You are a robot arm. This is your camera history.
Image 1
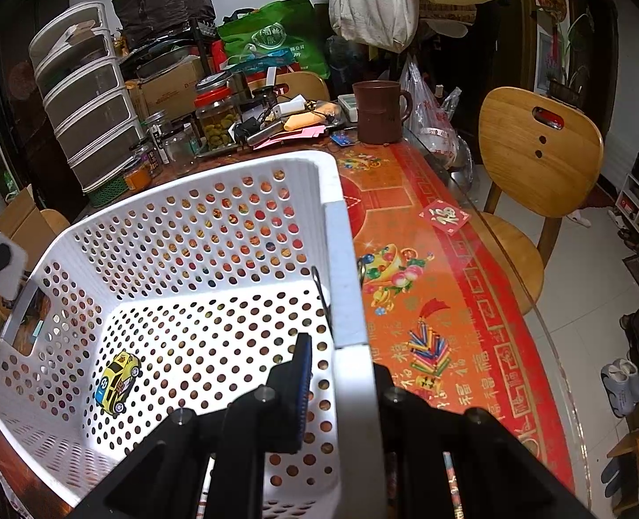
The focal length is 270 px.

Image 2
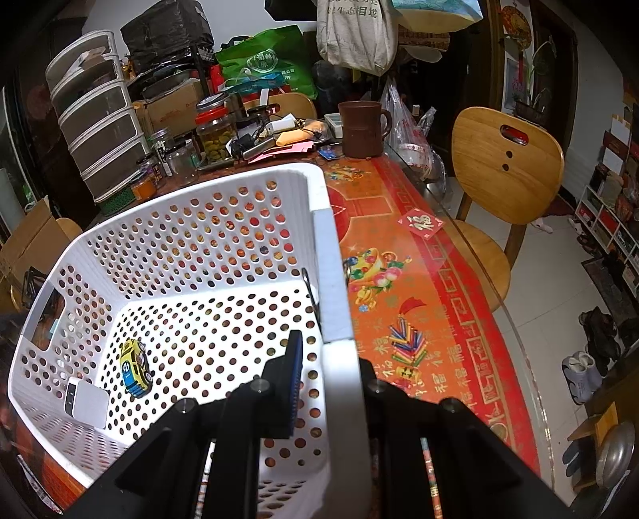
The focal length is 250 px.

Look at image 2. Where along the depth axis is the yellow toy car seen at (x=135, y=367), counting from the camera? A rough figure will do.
In camera coordinates, the yellow toy car seen at (x=135, y=367) has a depth of 18 cm.
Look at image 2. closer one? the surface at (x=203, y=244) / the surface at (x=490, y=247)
Between the surface at (x=203, y=244) and the surface at (x=490, y=247), the one closer to the camera is the surface at (x=203, y=244).
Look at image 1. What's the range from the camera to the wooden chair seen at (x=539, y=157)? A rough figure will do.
The camera sees the wooden chair seen at (x=539, y=157) at a depth of 56 cm.
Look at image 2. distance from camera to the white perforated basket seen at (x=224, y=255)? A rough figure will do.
In camera coordinates, the white perforated basket seen at (x=224, y=255) has a depth of 22 cm.
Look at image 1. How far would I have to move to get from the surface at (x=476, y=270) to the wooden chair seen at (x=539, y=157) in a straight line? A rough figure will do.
A string stretched from the surface at (x=476, y=270) to the wooden chair seen at (x=539, y=157) would measure 66 cm.
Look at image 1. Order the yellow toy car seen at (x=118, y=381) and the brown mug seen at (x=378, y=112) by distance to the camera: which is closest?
Between the yellow toy car seen at (x=118, y=381) and the brown mug seen at (x=378, y=112), the one that comes first in depth is the yellow toy car.
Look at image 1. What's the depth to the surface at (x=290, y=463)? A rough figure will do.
Looking through the camera, the surface at (x=290, y=463) is about 14 cm away.
